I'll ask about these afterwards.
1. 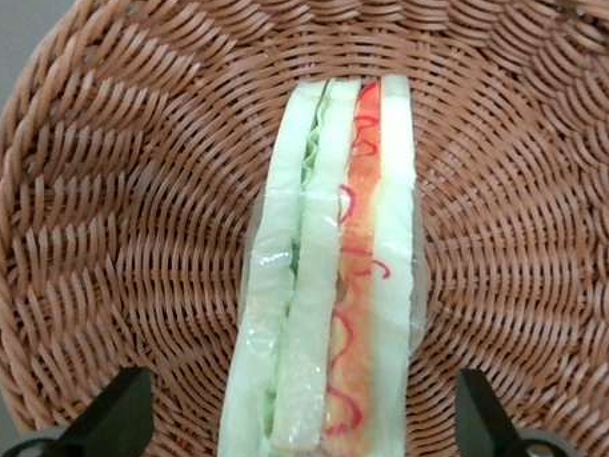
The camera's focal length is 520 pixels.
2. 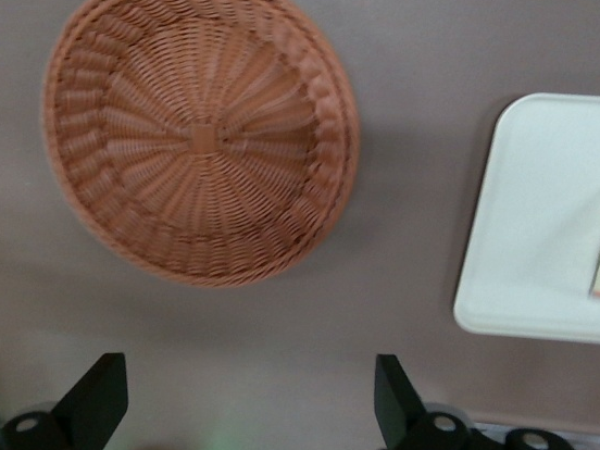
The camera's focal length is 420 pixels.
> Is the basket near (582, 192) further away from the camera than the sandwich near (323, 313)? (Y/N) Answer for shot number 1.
Y
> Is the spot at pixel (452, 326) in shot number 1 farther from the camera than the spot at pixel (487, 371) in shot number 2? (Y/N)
N
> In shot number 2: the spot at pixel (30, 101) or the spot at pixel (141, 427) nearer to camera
the spot at pixel (30, 101)
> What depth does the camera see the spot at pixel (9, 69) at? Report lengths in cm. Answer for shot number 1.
24.8cm
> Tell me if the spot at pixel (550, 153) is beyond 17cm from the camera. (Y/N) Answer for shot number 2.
Y
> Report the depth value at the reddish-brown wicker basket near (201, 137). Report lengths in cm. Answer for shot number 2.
41.8cm
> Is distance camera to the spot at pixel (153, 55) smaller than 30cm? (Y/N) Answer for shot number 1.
Y
